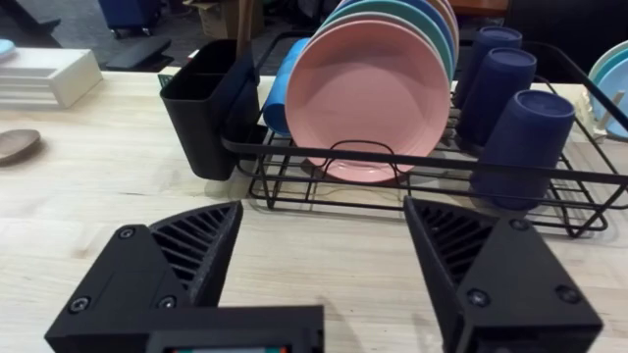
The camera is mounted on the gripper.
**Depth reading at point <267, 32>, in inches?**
about 127.3 inches

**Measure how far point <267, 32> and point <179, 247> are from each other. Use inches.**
about 132.6 inches

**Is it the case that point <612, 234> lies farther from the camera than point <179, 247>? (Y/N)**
Y

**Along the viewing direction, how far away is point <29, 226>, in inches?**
about 14.7 inches

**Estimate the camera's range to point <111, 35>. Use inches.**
about 126.3 inches

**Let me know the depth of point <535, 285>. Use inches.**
about 4.4 inches

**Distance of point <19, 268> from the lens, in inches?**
about 13.2 inches

